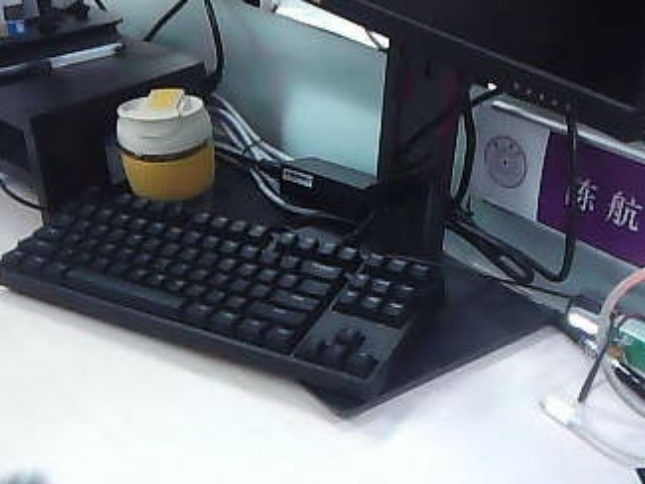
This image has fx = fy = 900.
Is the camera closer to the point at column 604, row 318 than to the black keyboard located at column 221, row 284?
Yes.

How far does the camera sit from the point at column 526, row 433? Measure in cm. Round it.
62 centimetres.

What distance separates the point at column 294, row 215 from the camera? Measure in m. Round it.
0.87 metres.

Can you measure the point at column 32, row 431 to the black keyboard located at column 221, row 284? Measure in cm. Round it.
18 centimetres.

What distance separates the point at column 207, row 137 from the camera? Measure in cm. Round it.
83 centimetres.

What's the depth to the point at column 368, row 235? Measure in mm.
755 millimetres.

